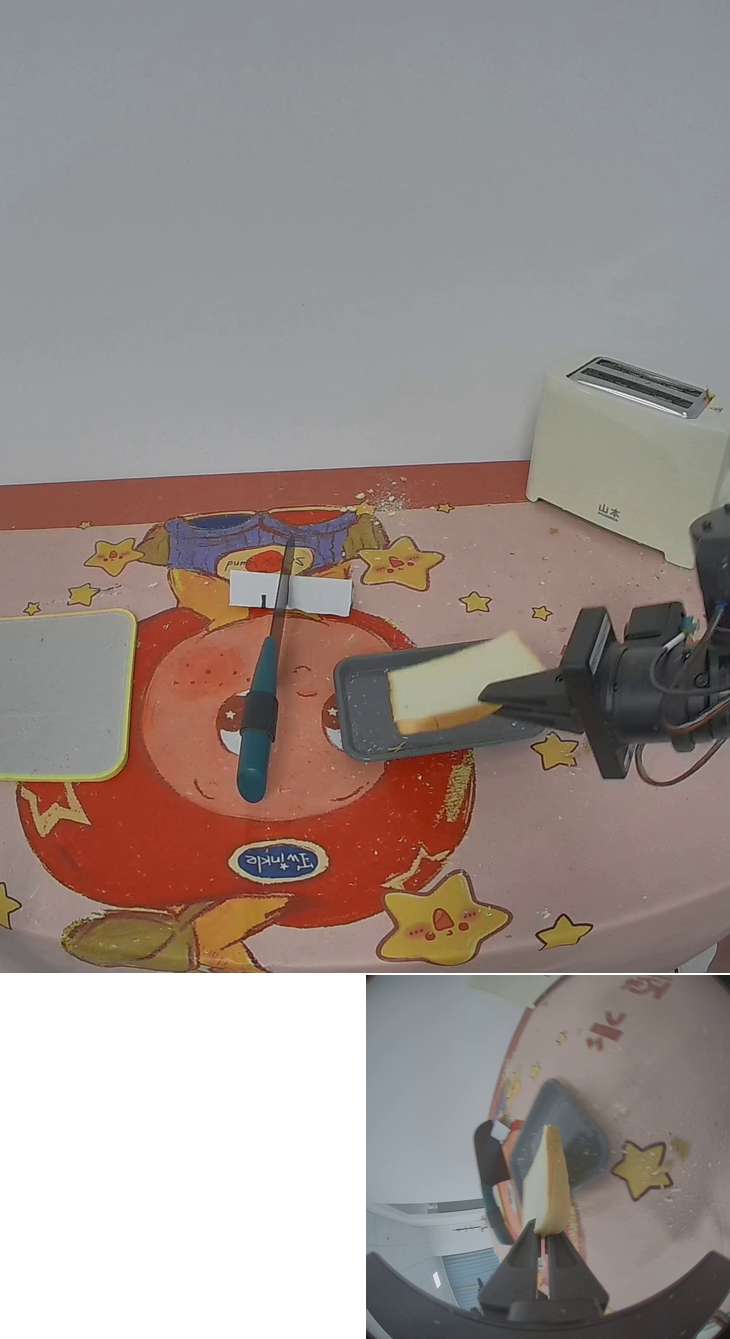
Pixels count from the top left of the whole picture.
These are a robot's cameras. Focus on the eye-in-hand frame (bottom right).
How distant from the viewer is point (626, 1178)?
0.221 feet

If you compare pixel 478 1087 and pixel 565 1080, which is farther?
pixel 478 1087

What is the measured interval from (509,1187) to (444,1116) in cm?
42.4

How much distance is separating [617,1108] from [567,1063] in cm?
6.7

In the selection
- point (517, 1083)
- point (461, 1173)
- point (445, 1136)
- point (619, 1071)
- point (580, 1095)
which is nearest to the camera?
point (619, 1071)

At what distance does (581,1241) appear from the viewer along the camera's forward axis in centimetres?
9.6

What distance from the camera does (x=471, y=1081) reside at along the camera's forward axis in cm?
32.5

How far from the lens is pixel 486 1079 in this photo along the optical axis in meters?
0.340

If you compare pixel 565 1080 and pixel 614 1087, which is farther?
pixel 565 1080

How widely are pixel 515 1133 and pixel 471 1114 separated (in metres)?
0.375

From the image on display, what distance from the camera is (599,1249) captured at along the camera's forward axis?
0.266 ft

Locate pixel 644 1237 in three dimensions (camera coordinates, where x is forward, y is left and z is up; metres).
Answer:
(0.056, -0.061, -0.050)

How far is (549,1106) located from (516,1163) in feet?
0.351

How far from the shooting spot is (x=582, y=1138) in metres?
0.089

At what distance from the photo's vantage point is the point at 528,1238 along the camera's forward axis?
0.065 meters

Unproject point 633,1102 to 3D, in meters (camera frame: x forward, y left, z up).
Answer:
(0.060, -0.050, 0.032)

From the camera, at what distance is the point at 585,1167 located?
0.090m
